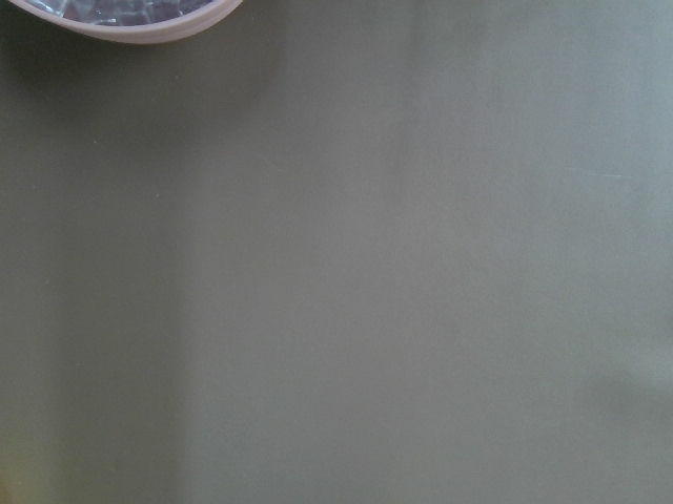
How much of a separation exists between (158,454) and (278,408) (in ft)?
0.316

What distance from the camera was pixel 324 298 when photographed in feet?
1.245

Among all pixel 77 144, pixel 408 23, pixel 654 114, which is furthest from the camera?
pixel 654 114

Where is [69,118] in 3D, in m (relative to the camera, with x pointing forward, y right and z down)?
(0.349, -0.193, -0.095)

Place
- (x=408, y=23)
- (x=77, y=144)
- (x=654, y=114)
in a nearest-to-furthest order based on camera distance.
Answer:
(x=77, y=144) < (x=408, y=23) < (x=654, y=114)

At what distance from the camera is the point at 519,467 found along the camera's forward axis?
0.408 metres

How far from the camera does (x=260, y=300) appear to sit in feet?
1.225

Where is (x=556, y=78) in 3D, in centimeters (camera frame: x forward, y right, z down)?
(39.2, 17.7, -13.9)

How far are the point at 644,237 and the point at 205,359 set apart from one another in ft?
1.225

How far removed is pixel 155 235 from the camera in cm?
36.1

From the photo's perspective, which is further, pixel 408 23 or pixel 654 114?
pixel 654 114

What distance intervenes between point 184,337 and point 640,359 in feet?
1.248

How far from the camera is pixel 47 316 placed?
13.98 inches

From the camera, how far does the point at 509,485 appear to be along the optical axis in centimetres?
40.8

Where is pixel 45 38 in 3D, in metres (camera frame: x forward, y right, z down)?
(0.344, -0.207, -0.151)

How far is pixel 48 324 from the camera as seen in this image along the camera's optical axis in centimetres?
35.6

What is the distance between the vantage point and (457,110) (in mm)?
383

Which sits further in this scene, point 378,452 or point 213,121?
point 378,452

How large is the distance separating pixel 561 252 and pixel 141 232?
0.332m

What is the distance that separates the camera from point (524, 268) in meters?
0.398

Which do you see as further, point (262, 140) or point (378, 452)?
point (378, 452)

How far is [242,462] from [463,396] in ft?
0.604
